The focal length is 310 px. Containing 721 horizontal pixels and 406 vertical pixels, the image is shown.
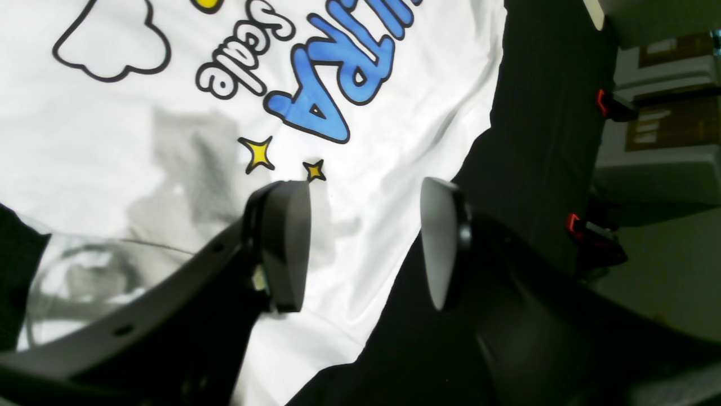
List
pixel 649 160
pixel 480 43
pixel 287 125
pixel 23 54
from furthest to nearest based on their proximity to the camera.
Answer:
pixel 649 160 > pixel 480 43 > pixel 287 125 > pixel 23 54

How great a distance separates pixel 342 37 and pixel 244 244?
22.7cm

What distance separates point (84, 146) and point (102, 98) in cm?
2.7

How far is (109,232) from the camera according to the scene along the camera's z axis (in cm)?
16.3

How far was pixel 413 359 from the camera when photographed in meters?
0.31

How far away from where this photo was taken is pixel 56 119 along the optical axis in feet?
0.50

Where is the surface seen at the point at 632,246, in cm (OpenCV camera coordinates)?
(140.7, 22.1, 158.8)

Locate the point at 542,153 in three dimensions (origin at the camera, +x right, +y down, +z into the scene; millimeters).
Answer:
(270, -74, 459)

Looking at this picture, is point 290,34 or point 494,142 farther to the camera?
point 494,142

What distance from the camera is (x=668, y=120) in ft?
4.34

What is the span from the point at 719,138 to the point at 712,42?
0.42 metres

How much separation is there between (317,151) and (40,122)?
153 millimetres

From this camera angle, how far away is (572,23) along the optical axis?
0.52 metres

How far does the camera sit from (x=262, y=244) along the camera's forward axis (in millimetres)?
81

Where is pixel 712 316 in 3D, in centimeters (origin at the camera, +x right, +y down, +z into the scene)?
(139.3, 44.8, 119.4)

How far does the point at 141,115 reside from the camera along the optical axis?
6.84 inches

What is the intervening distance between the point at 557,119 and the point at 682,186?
4.638ft

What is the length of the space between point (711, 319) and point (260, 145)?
71.91 inches

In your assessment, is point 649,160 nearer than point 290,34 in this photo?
No

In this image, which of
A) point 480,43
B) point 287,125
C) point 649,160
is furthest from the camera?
point 649,160

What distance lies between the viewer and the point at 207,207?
19.4cm

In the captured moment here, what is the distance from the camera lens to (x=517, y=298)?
64 mm
